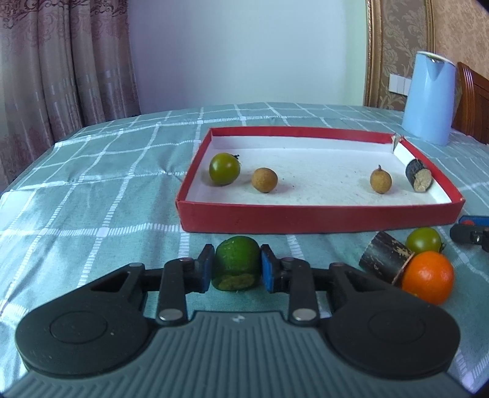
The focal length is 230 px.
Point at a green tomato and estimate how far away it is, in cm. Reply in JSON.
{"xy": [223, 169], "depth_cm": 24.0}
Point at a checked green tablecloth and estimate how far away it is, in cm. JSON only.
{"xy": [91, 183], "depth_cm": 27.2}
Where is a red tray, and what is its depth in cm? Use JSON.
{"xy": [305, 215], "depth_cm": 17.8}
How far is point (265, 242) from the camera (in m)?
0.186
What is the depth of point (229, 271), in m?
0.127
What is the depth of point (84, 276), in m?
0.149
